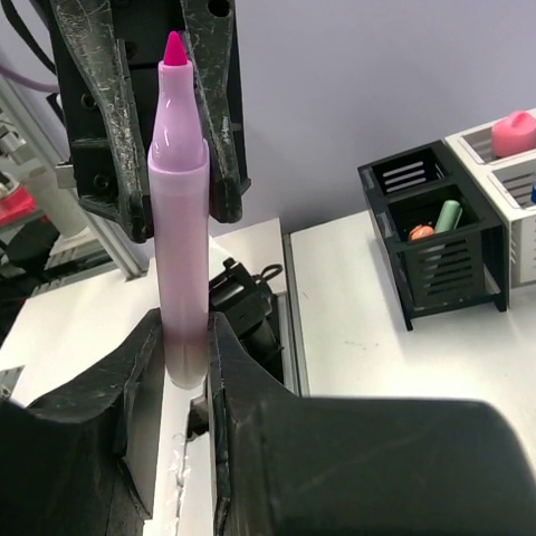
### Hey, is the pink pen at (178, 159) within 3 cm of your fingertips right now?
No

